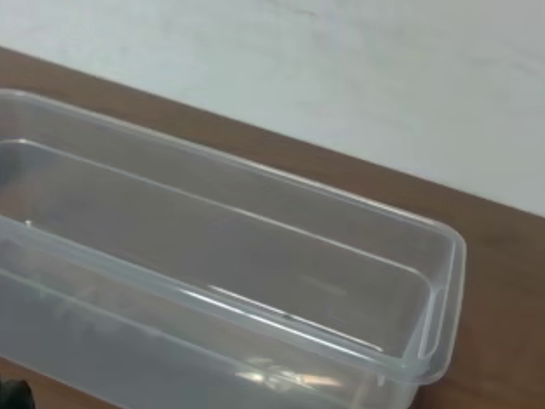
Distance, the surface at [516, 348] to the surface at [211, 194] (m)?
0.238m
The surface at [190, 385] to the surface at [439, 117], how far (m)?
0.414m
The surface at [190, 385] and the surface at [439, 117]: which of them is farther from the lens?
the surface at [439, 117]
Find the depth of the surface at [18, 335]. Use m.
0.304m
